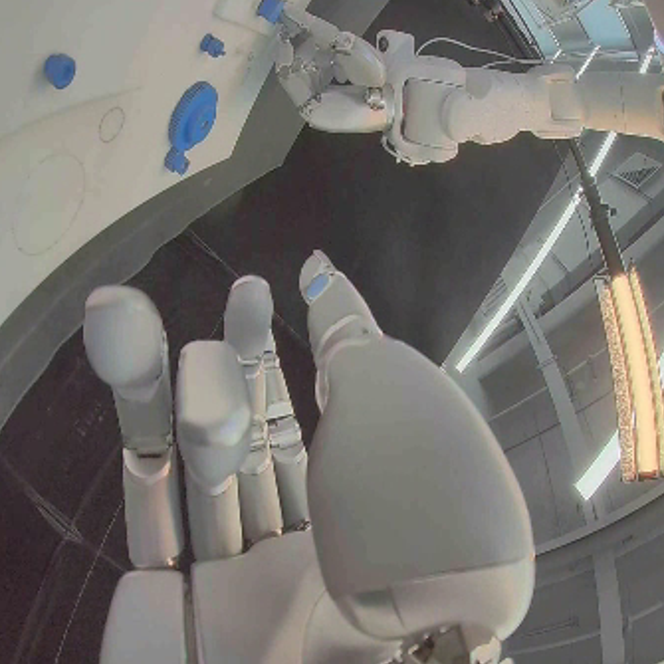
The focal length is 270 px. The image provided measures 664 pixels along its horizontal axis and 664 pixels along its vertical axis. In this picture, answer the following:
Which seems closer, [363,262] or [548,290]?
[363,262]

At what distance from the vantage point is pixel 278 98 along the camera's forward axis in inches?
15.88

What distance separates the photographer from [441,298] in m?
1.243

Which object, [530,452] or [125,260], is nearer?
[125,260]

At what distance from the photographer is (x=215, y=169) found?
372 mm

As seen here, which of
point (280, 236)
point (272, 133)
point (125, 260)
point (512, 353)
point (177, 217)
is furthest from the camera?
point (512, 353)

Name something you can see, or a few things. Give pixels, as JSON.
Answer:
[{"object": "board", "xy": [4, 115]}]

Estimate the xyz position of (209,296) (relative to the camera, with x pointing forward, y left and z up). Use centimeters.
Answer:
(90.3, 44.0, 11.0)

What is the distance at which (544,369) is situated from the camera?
1946mm

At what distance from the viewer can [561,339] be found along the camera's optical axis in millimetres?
2107

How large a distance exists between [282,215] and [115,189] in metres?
0.863

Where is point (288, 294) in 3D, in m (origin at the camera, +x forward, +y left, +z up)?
(1.111, 0.181, 0.128)

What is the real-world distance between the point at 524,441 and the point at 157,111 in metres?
2.920

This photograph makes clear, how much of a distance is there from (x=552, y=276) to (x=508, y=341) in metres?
1.057

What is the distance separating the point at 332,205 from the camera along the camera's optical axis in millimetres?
1027

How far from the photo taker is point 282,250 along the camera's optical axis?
1.046 m

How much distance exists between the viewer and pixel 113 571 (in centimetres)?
40.5

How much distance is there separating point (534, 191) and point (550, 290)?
2307 millimetres
